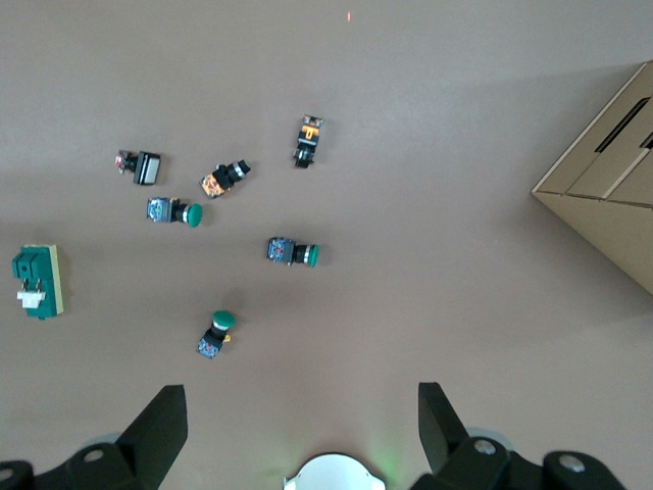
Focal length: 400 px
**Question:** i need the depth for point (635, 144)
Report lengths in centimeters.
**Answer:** Approximately 46.7 centimeters.

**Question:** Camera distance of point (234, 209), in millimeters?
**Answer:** Approximately 638 millimeters.

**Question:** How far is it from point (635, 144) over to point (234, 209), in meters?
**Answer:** Approximately 0.550 meters.

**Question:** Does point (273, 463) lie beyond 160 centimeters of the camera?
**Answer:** No.

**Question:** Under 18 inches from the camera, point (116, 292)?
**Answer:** No.

